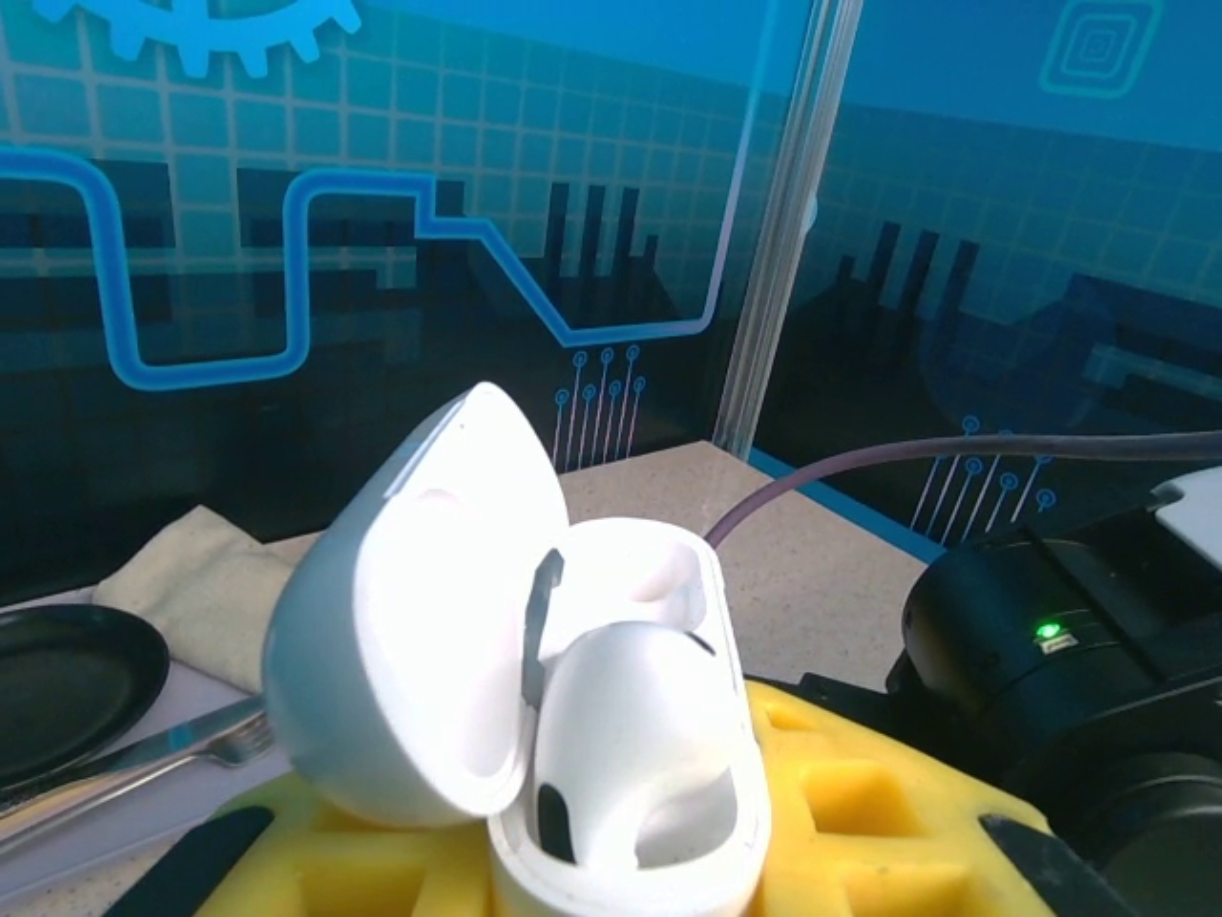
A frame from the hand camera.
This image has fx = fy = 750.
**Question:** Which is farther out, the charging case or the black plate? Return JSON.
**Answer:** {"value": "black plate"}

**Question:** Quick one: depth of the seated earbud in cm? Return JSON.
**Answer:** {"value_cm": 6.2}

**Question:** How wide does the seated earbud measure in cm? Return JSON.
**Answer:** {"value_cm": 1.7}

